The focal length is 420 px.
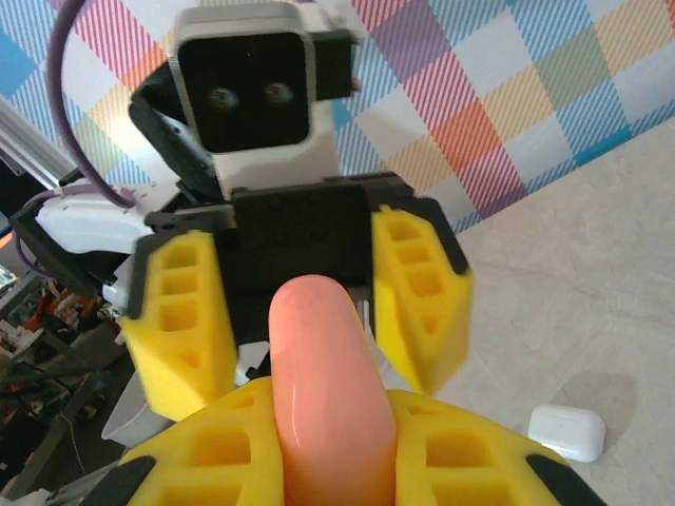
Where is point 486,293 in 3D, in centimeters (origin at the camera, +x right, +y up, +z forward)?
(20.9, -5.3, 56.0)

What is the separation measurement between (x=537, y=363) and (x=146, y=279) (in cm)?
43.1

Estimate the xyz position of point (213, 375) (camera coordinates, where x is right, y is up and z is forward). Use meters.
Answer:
(-0.031, -0.031, 0.107)

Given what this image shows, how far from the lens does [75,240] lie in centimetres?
39.3

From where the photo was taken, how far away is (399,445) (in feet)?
0.228

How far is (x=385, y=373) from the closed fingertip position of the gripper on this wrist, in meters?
0.497

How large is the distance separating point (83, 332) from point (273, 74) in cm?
377.8

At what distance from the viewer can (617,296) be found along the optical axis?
43.8 centimetres

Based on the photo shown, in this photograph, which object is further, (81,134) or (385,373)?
(81,134)

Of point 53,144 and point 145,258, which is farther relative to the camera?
point 53,144

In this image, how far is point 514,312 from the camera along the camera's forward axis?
508 millimetres

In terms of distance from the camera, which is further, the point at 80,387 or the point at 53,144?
the point at 80,387

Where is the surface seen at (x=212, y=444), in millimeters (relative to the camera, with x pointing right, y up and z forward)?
(-21, -33, 71)

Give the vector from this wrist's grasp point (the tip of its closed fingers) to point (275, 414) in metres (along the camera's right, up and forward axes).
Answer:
(-0.012, 0.006, -0.017)

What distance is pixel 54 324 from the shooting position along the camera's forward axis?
313.6cm

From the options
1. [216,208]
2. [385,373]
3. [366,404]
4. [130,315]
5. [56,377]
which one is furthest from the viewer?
[56,377]

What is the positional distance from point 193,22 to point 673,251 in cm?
51.5

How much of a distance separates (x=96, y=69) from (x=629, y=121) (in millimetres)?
832

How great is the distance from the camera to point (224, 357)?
0.121 metres

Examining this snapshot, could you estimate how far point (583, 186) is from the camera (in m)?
0.593

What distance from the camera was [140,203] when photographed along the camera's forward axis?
0.327m

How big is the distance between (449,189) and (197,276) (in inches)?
25.51

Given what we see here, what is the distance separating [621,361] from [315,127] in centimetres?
39.0

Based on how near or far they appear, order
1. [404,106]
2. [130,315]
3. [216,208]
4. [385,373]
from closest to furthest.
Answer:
[130,315] < [216,208] < [385,373] < [404,106]

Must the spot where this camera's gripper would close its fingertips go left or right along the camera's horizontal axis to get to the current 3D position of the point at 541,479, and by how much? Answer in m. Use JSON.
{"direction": "right", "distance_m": 0.027}

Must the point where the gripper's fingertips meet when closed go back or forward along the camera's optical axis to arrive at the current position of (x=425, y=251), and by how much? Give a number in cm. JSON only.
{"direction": "forward", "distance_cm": 4.4}

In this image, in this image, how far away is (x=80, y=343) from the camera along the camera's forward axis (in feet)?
10.333
